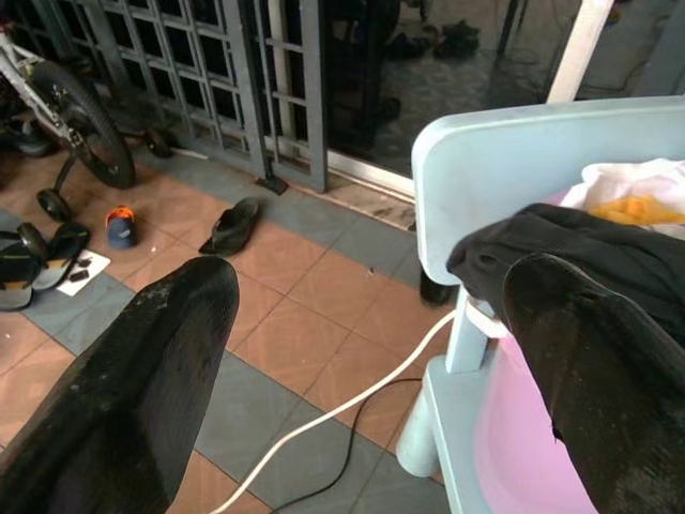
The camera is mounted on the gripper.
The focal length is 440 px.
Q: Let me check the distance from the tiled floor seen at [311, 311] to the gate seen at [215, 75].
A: 70.4 centimeters.
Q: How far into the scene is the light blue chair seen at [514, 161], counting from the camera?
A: 37.5 centimeters.
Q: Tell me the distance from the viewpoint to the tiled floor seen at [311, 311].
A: 101.1 centimeters.
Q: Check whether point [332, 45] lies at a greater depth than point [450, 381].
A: Yes.
